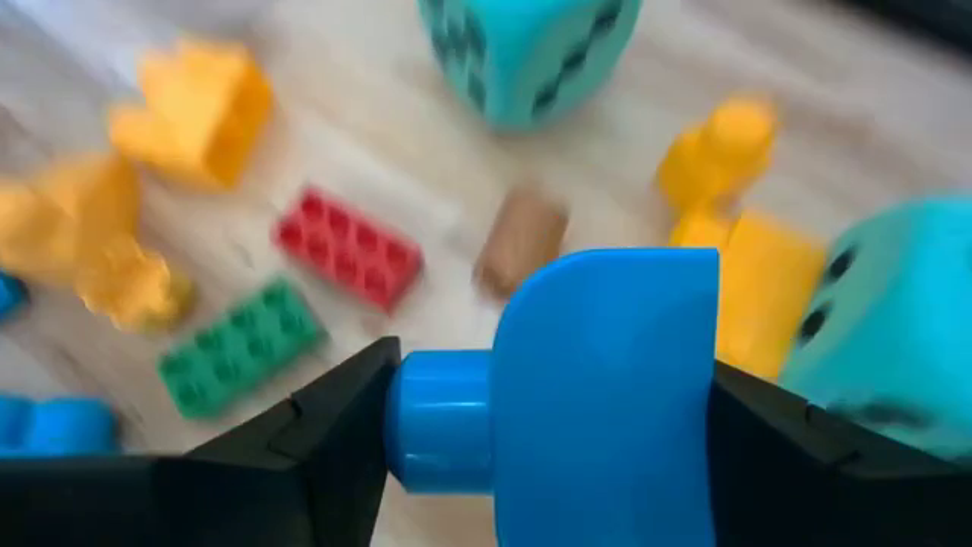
Q: If you cropped inward from the right edge of this photo, which would be cut off first, the green brick at (x=240, y=347) or the small blue brick at (x=585, y=386)?
A: the small blue brick
Q: With scissors working up from the picture's bottom, which of the small blue brick at (x=585, y=386) or the red brick at (x=347, y=246) do they reach first?
A: the small blue brick
Q: Going straight to the small blue brick at (x=585, y=386) from the green brick at (x=240, y=347), does the wrist move toward the image's left or right side?
A: right
